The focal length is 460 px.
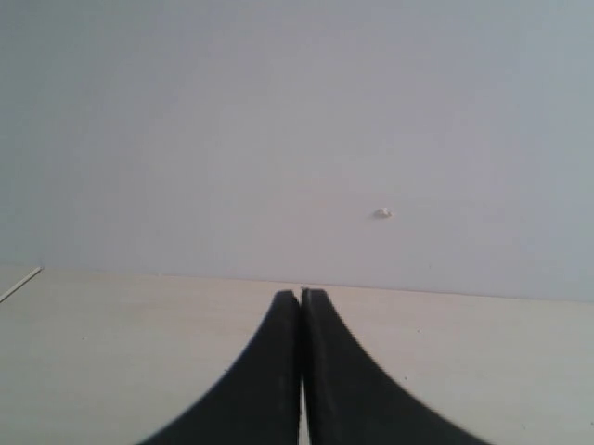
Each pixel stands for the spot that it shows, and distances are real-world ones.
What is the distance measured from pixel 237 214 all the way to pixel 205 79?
0.190m

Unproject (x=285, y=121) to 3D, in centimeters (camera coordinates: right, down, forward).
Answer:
(-1.3, -10.5, 59.7)

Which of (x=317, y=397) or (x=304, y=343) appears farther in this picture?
(x=304, y=343)

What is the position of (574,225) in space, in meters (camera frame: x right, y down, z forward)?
(0.394, 0.034, 0.653)

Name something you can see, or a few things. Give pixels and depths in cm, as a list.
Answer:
- grey wall [187,111]: 59.3 cm

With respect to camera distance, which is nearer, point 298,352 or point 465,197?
point 298,352

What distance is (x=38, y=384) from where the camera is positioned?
1.486 feet

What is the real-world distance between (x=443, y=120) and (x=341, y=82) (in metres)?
0.143

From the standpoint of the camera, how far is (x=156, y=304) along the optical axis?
613mm

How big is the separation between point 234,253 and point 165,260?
0.103 m

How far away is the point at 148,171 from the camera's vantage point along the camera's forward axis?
2.049 feet

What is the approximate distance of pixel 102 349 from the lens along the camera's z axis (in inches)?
20.16

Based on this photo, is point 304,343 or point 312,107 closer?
point 304,343

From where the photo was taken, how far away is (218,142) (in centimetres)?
60.9

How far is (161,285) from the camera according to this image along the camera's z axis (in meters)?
0.669

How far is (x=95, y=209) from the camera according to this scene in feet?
2.123

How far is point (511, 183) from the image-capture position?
0.629 m

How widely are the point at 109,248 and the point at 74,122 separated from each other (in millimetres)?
187
